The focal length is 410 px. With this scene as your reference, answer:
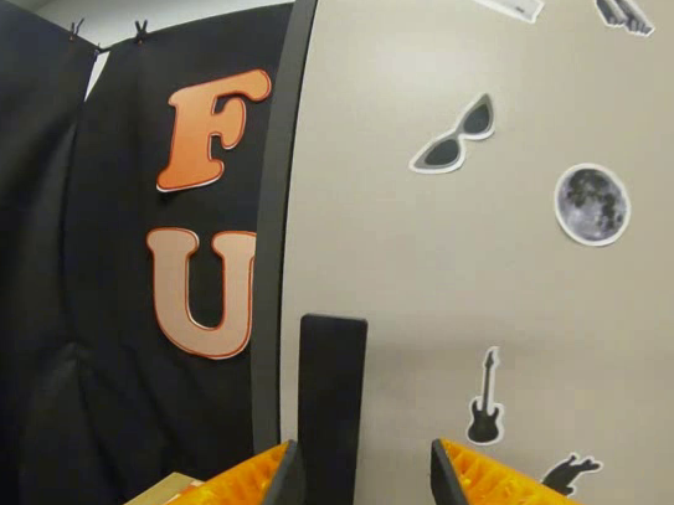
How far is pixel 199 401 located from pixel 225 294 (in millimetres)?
286

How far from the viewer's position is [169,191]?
0.811m

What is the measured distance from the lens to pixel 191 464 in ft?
2.643

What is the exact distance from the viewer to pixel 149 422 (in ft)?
2.705

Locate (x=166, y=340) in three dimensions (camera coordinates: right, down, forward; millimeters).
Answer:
(-373, 213, 812)

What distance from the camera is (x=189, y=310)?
2.604ft

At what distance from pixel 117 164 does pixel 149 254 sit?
277 millimetres

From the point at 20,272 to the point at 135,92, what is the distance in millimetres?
569

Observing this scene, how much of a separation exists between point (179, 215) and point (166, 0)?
77.6cm

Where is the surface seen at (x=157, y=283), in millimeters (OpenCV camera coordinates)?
(-390, 71, 818)

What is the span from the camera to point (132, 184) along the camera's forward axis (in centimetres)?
84.1

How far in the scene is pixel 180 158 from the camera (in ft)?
2.642

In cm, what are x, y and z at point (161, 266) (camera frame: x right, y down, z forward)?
(-37.4, 2.9, 81.4)

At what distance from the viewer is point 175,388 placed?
80.8cm

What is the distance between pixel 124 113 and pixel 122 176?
0.637 ft

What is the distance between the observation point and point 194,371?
79.4 centimetres

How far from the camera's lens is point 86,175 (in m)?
0.877

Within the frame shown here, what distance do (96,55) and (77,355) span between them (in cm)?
96.9
